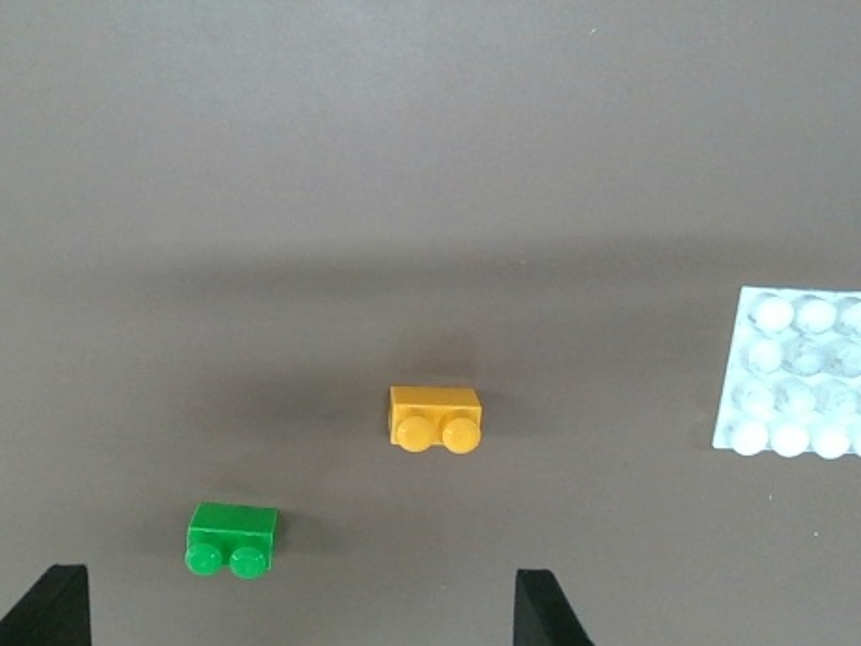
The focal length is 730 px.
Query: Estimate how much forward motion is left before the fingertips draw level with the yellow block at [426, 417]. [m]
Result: 0.339 m.
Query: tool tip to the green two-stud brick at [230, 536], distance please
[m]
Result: 0.390 m.
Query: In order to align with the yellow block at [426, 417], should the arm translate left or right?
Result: Right.
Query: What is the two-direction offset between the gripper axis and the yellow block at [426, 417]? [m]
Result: 0.062 m to the right; 0.041 m down.
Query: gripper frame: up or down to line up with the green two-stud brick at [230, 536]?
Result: Down.
